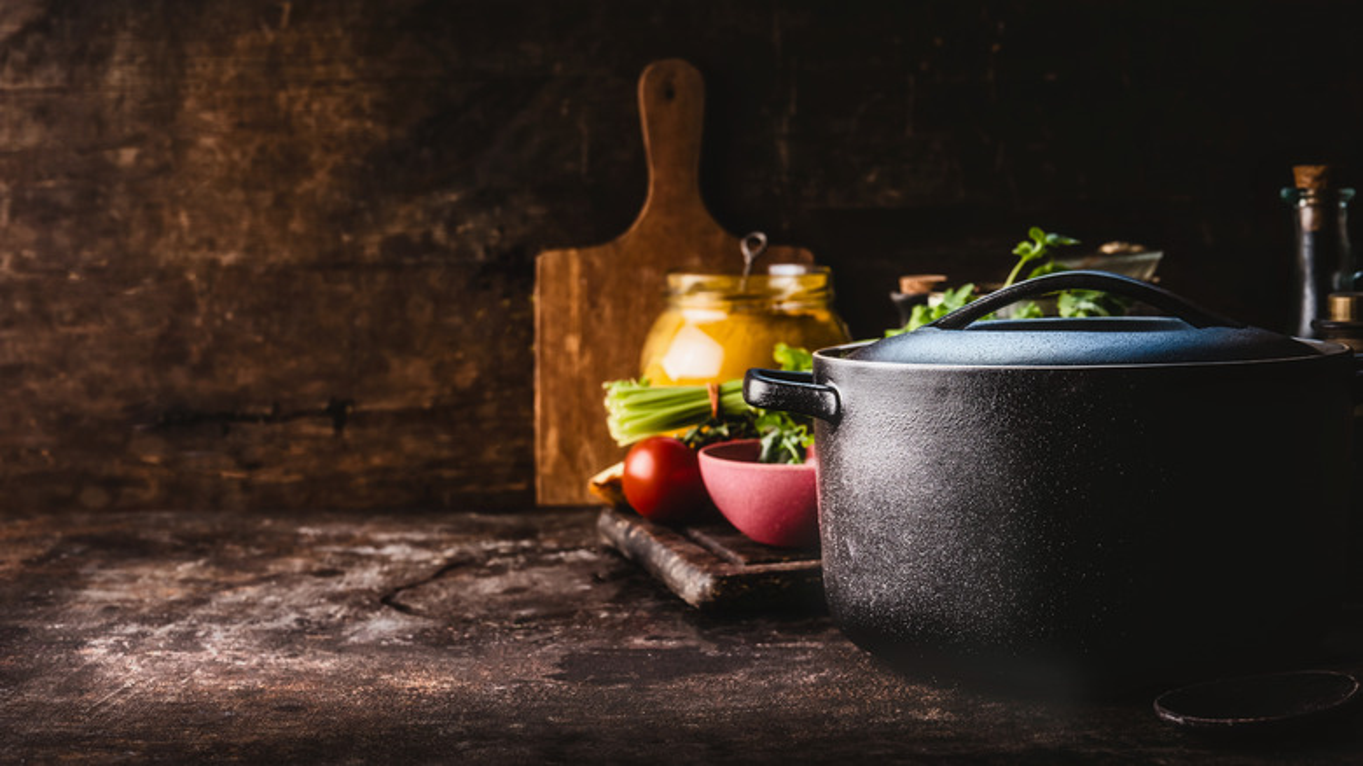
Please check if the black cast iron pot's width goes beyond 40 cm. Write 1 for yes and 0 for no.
0

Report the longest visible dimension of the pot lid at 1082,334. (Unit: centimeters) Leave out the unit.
20.3

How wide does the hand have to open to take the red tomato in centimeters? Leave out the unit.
5.5

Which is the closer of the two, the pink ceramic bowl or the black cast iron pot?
black cast iron pot

